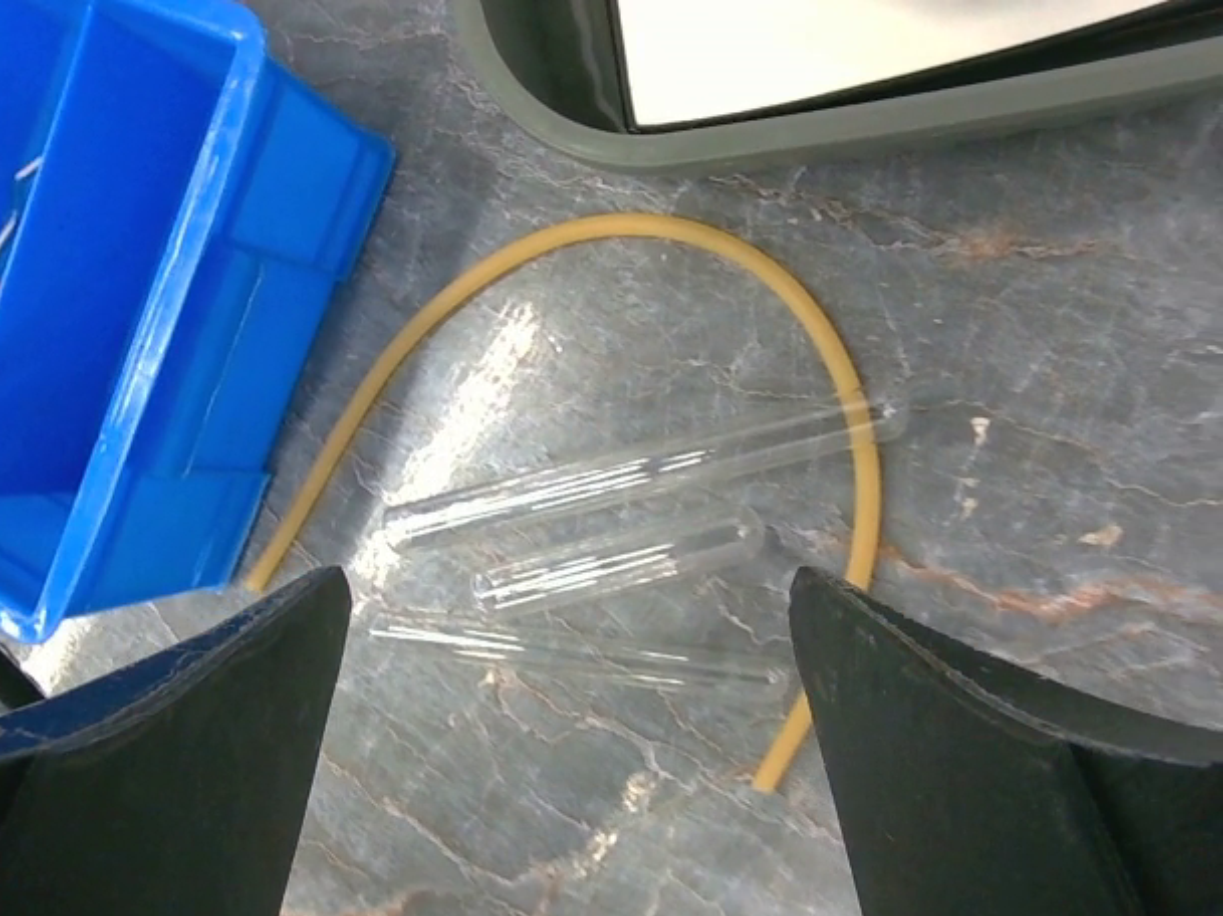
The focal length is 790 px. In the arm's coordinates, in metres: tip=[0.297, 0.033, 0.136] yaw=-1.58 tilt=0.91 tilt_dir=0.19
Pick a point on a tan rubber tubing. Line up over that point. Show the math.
Tan rubber tubing: pixel (605, 225)
Going straight down, the gripper lands at: (662, 551)
Offset right in the image ≈ -0.018 m
Offset up in the image ≈ 0.112 m
Image right, in the arm's axes = (cos(yaw), sin(yaw)) = (cos(-1.58), sin(-1.58)) = (-0.009, -1.000)
Image up, in the arm's axes = (-sin(yaw), cos(yaw)) = (1.000, -0.009)
Move = offset right × image right + offset up × image up = -0.018 × (-0.009, -1.000) + 0.112 × (1.000, -0.009) = (0.112, 0.017) m
New position = tip + move = (0.297, 0.033) + (0.112, 0.017) = (0.409, 0.050) m
Distance to move = √(0.112² + 0.017²) = 0.113 m
Lined up before the move (within 0.02 m)? 0.113 ≥ 0.02, so no
